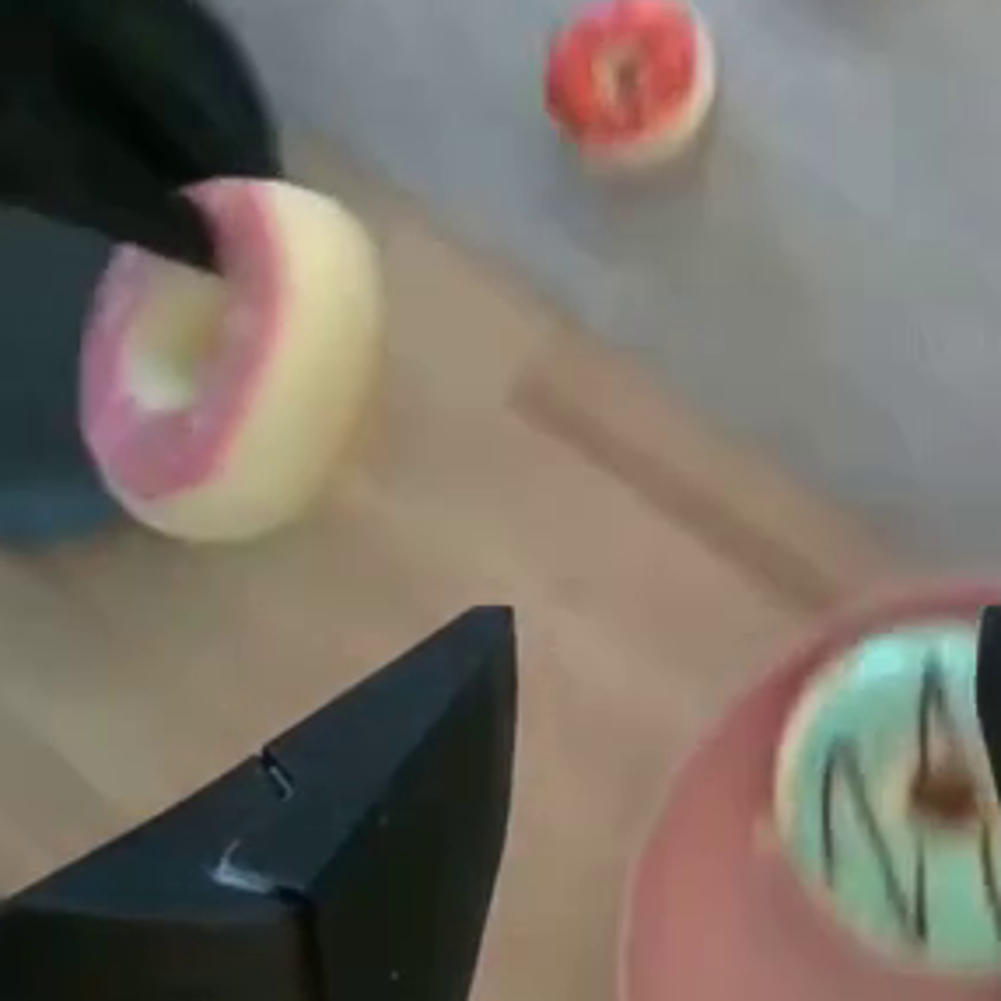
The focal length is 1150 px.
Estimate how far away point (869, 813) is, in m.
0.265
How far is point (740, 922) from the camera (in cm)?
30.7
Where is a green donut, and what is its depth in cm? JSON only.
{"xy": [890, 813], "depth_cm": 26.4}
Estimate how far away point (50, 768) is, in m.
0.367
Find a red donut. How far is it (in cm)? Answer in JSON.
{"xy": [635, 54], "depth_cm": 31.7}
